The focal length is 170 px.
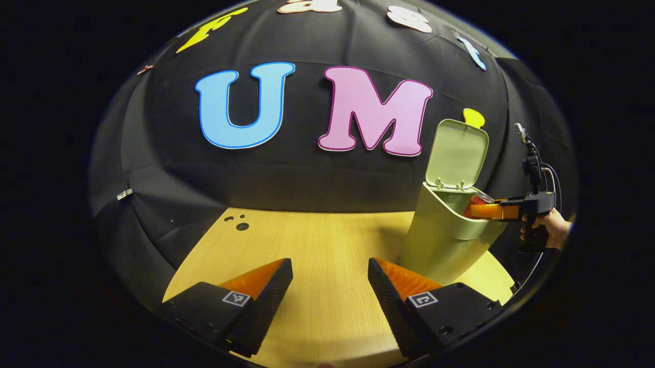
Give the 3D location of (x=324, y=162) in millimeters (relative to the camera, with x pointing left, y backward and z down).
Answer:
(14, -507, -97)

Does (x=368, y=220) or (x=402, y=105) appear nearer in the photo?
(x=402, y=105)

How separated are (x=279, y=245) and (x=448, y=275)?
0.499 meters

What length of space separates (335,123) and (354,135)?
2.79 inches

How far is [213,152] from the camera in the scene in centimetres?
43.9

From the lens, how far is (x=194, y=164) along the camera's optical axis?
0.451 metres

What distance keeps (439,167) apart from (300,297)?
1.654ft

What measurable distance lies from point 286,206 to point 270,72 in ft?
1.752

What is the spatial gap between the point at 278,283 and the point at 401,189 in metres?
0.584

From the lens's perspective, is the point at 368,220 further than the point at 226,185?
Yes

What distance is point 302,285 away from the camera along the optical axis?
0.346m

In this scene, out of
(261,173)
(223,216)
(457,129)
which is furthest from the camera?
(223,216)

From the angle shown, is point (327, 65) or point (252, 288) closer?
point (252, 288)

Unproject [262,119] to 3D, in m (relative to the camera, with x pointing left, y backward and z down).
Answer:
(0.188, -0.398, -0.223)

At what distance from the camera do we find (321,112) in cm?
40.6

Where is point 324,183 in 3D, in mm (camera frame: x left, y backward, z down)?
(14, -558, -24)

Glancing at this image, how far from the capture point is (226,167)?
1.592 feet

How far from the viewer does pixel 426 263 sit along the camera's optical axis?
0.915 ft

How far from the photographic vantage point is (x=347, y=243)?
0.514 meters

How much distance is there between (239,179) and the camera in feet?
1.723

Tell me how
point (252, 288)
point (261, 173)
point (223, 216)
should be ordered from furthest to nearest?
point (223, 216) > point (261, 173) > point (252, 288)

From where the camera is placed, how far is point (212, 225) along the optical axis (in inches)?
21.06

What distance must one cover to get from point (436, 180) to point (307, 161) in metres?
0.382
